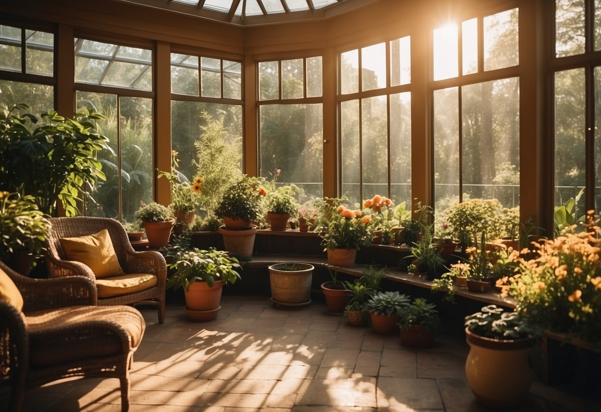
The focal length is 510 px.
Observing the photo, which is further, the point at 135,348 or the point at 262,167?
the point at 262,167

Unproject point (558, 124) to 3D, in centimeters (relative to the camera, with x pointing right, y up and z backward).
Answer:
(242, 76, -475)

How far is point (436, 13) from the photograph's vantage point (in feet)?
18.5

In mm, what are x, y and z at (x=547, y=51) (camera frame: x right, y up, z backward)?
(2340, 1461, -4797)

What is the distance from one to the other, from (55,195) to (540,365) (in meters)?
4.57

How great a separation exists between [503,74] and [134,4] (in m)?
4.39

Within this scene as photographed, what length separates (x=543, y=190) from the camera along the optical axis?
15.9 feet

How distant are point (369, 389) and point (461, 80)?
3.47 metres

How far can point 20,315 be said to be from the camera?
2.94 meters

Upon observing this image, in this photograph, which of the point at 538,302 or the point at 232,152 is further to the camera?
the point at 232,152

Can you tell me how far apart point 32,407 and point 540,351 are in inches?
140

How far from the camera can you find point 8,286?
3.35 meters

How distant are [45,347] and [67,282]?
864 millimetres

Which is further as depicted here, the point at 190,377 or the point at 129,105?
the point at 129,105

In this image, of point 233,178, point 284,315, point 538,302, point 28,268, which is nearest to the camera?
point 538,302

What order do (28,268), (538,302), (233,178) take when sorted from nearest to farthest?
(538,302), (28,268), (233,178)

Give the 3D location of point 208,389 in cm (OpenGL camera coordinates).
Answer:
(-65, -130, -359)

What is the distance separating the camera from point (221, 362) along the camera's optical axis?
13.5ft

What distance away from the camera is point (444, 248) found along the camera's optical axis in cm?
525

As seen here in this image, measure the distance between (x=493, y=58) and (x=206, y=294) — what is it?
384 centimetres

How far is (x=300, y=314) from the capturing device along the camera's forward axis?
5.62 metres

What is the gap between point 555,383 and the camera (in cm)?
367

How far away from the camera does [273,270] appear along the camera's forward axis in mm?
5844
